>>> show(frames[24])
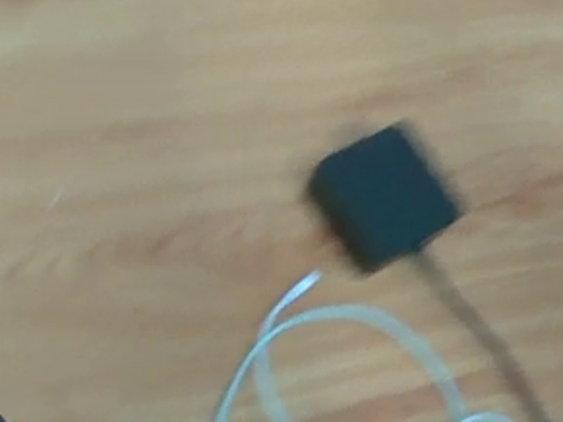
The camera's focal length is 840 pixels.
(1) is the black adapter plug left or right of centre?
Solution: right
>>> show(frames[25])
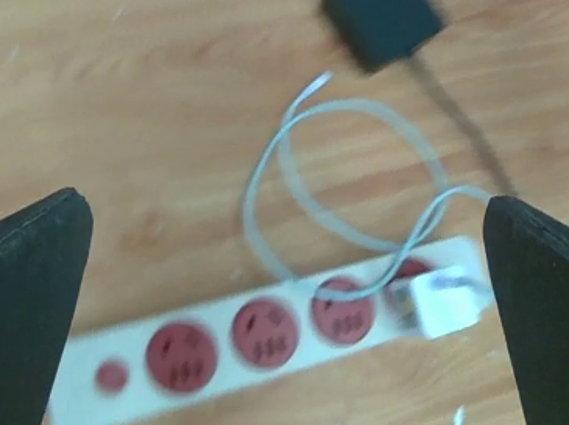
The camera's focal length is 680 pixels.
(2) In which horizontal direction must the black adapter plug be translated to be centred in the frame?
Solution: left
